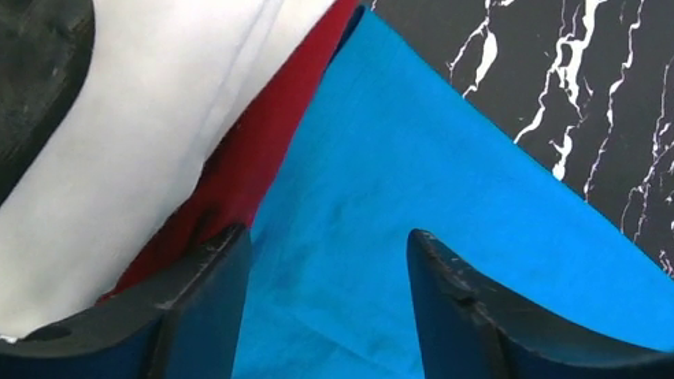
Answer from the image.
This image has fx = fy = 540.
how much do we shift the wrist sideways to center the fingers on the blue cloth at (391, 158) right: 2.6 cm
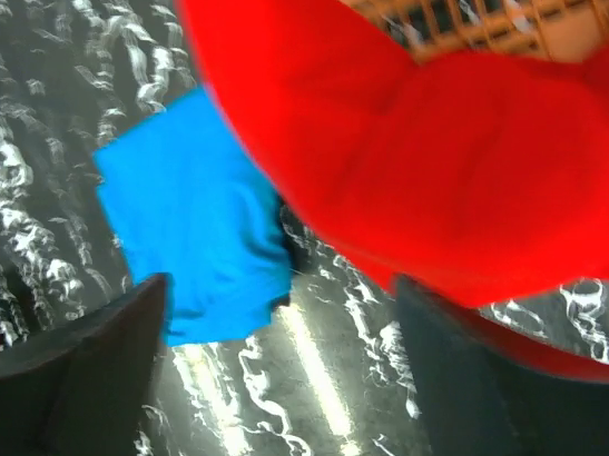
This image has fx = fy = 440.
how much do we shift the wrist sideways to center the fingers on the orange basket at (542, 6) right: 17.2 cm
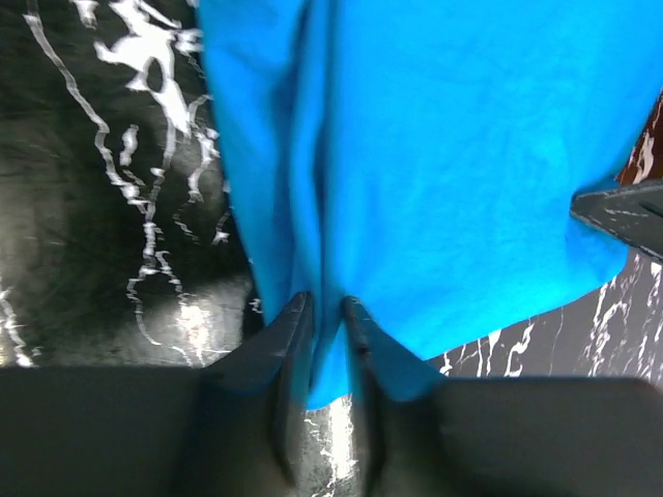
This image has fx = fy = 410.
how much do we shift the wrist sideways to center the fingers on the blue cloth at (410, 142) right: 3.4 cm
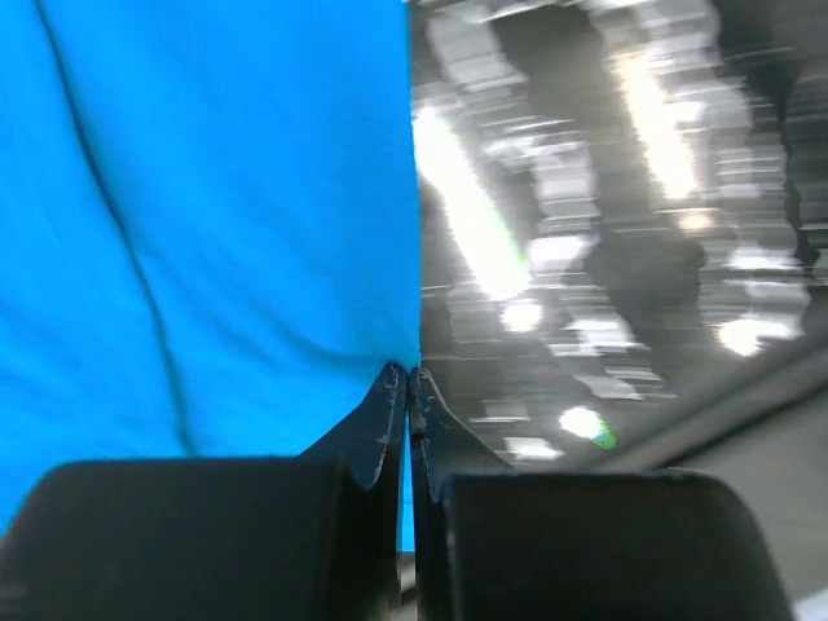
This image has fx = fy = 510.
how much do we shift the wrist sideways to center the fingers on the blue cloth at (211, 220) left: 6.1 cm
